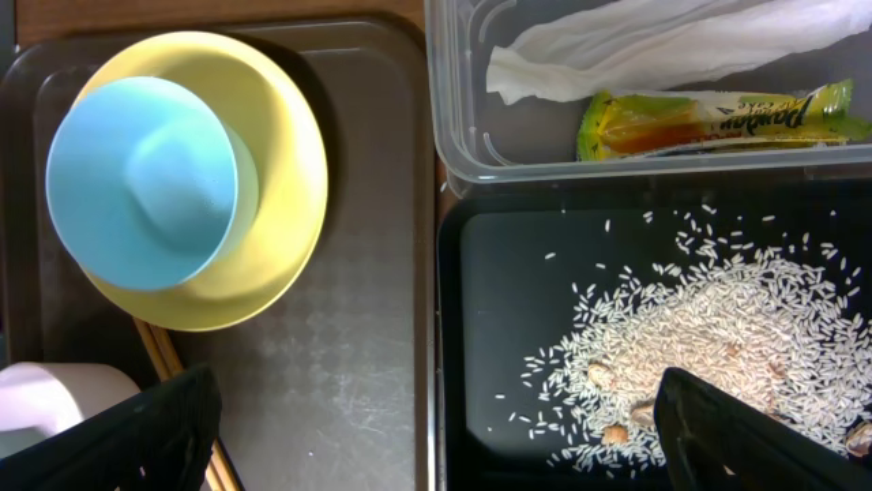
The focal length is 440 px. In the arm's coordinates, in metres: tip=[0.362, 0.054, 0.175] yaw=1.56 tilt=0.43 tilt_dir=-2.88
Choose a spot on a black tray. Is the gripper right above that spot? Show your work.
Black tray: at (507, 299)
Going straight down, the gripper lands at: (468, 295)
Offset right in the image ≈ 0.024 m
Offset up in the image ≈ -0.003 m
Image right, in the arm's axes = (cos(yaw), sin(yaw)) = (cos(1.56), sin(1.56)) = (0.011, 1.000)
Image up, in the arm's axes = (-sin(yaw), cos(yaw)) = (-1.000, 0.011)
Move = offset right × image right + offset up × image up = 0.024 × (0.011, 1.000) + (-0.003) × (-1.000, 0.011) = (0.003, 0.024) m
New position = tip + move = (0.362, 0.054) + (0.003, 0.024) = (0.365, 0.078) m
Length of the move = √(0.003² + 0.024²) = 0.024 m
Lined up (within 0.02 m)? 0.024 ≥ 0.02, so no
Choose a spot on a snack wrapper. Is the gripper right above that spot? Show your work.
Snack wrapper: at (641, 123)
Going straight down, the gripper lands at: (468, 295)
Offset right in the image ≈ 0.094 m
Offset up in the image ≈ 0.098 m
Image right, in the arm's axes = (cos(yaw), sin(yaw)) = (cos(1.56), sin(1.56)) = (0.011, 1.000)
Image up, in the arm's axes = (-sin(yaw), cos(yaw)) = (-1.000, 0.011)
Move = offset right × image right + offset up × image up = 0.094 × (0.011, 1.000) + 0.098 × (-1.000, 0.011) = (-0.097, 0.095) m
New position = tip + move = (0.362, 0.054) + (-0.097, 0.095) = (0.265, 0.149) m
Length of the move = √((-0.097)² + 0.095²) = 0.136 m
Lined up (within 0.02 m)? 0.136 ≥ 0.02, so no
